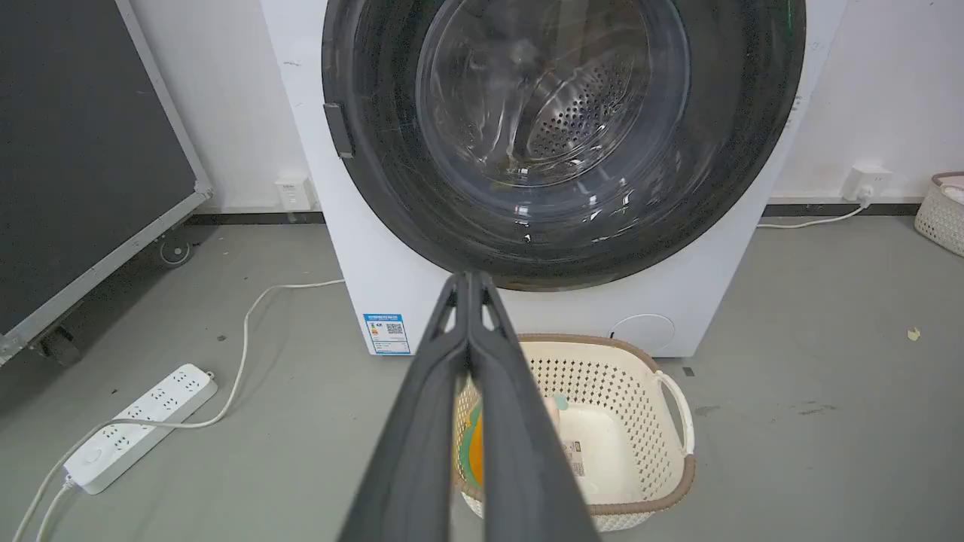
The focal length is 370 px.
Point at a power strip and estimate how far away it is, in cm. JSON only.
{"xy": [118, 445], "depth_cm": 59.7}
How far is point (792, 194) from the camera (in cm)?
104.0
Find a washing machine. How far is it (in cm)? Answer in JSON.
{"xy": [547, 138], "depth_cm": 48.0}
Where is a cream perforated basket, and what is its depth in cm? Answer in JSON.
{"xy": [637, 467], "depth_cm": 52.5}
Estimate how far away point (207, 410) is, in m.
0.675
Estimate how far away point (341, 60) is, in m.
0.379
